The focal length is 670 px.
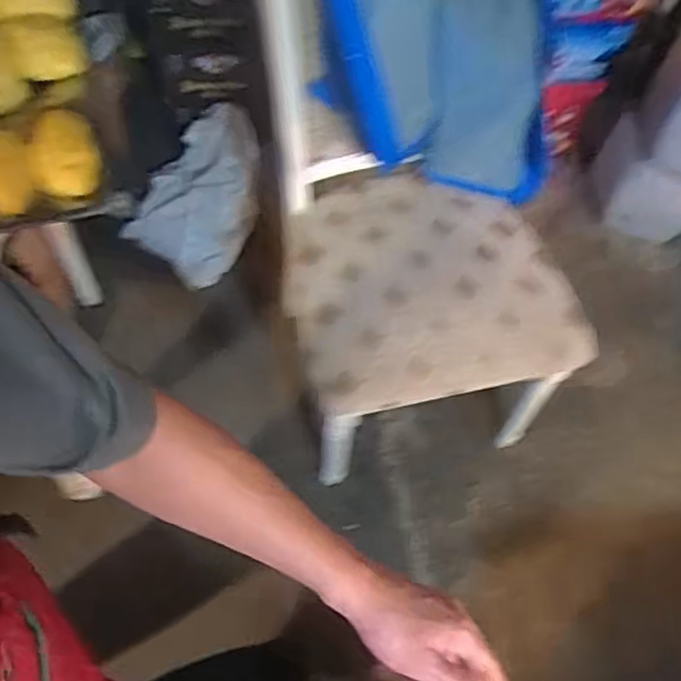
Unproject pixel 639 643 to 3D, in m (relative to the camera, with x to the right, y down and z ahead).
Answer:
(0.656, 0.665, 1.478)

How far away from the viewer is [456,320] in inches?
44.08

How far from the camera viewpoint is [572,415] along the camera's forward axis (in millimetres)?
1631

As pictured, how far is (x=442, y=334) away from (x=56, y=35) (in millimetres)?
714

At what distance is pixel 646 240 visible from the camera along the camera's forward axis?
1.869 m

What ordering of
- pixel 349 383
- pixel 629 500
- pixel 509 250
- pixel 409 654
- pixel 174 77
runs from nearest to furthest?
1. pixel 409 654
2. pixel 349 383
3. pixel 509 250
4. pixel 629 500
5. pixel 174 77

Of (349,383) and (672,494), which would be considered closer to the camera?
(349,383)

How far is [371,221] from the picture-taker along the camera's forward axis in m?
1.259

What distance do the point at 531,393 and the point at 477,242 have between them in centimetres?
38.8

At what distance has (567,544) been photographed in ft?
4.857

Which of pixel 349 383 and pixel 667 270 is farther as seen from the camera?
pixel 667 270

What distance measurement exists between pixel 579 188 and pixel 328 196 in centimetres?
93.6

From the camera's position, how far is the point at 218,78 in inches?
67.21

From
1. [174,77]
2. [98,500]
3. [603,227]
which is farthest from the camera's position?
[603,227]

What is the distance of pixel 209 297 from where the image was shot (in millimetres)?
1766

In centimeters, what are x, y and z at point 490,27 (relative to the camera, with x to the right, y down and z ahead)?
(23.1, -48.3, 104.0)

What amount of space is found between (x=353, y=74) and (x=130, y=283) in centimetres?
96.6

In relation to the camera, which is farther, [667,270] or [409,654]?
[667,270]

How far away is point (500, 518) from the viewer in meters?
1.507

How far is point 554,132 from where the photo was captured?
1930 mm

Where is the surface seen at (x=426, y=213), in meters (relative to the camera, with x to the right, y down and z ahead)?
(0.157, -0.233, 1.233)

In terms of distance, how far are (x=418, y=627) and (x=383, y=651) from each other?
0.107 ft

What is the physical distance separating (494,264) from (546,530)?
0.657 m
